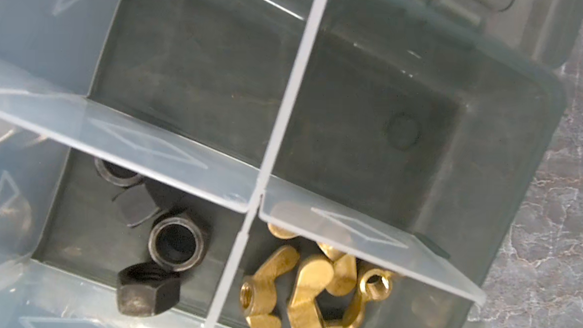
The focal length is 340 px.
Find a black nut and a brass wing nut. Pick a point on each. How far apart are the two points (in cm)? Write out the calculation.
Black nut: pixel (148, 286), depth ≈ 12.3 cm
Brass wing nut: pixel (258, 288), depth ≈ 13.7 cm
Gap across the image ≈ 3.8 cm
Depth gap = 13.7 − 12.3 = 1.4 cm
Total distance = √(gap across the image² + depth gap²) = √(3.8² + 1.4²) = 4.0 cm
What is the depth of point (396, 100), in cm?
14.2
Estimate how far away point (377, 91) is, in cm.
14.0
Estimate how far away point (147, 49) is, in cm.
12.8
